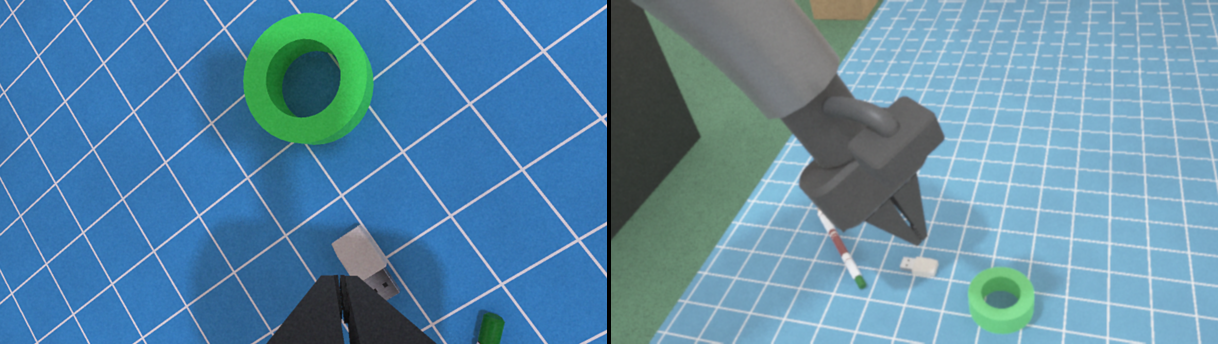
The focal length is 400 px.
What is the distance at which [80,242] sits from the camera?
22.3 centimetres

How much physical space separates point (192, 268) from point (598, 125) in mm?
187

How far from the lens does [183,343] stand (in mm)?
205

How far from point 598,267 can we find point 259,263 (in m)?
0.138

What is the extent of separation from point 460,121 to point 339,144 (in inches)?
2.02

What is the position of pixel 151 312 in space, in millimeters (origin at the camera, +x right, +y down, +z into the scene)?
(-79, 72, 210)

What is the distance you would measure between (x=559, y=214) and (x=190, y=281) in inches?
6.58

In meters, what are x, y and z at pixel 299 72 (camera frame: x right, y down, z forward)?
(-0.002, -0.045, 0.182)

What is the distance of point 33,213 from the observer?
0.233m

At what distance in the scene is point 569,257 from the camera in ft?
0.496

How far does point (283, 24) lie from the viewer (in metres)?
0.163

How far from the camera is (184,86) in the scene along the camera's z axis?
20.0 centimetres

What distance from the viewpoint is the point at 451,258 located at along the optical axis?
164mm

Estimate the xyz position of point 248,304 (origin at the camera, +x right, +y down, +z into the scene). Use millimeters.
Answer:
(-26, 63, 193)

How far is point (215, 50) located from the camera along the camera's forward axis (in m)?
0.194

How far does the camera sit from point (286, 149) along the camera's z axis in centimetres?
18.5
